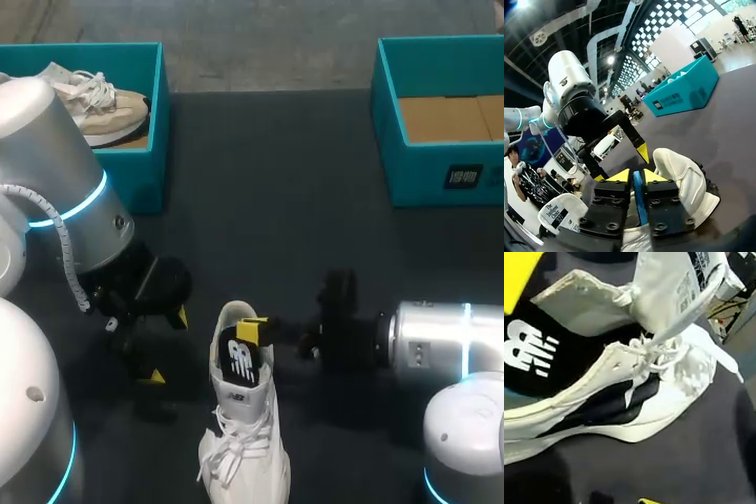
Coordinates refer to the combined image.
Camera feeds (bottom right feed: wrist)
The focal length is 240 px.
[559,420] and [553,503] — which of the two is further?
[553,503]

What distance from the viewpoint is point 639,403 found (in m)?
0.18

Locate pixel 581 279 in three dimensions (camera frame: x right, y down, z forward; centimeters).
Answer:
(-2.5, -6.0, 13.4)

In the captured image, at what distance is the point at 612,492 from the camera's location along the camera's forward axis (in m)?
0.19

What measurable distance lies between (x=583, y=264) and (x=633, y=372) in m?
0.27

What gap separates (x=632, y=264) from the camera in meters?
0.38

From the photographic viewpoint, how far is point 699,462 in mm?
238

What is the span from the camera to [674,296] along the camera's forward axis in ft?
0.43

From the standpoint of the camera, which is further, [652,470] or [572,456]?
[652,470]

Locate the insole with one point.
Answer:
(522,353)

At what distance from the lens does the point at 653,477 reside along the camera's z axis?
209 mm

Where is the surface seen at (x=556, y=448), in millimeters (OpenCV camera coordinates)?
(-61, 60, 187)

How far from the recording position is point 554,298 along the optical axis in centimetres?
13.9

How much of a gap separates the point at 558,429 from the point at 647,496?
0.11 meters

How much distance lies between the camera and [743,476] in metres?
0.26

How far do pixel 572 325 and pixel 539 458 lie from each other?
0.365 ft

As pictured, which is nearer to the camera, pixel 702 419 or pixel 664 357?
pixel 664 357

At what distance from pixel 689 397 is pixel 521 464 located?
0.16 meters
